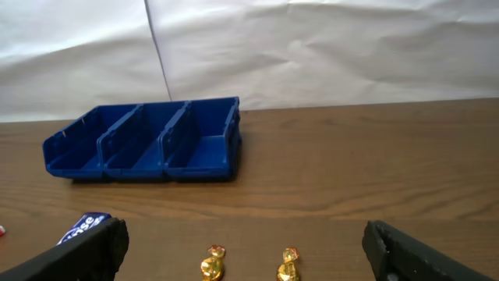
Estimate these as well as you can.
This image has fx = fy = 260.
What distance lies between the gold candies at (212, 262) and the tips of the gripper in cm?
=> 19.3 centimeters
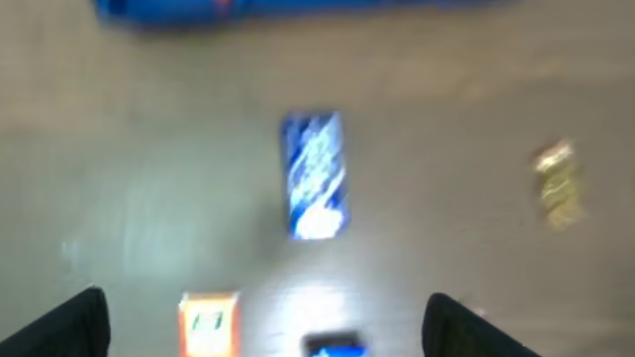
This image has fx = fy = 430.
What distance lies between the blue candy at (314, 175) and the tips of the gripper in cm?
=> 18.3 centimeters
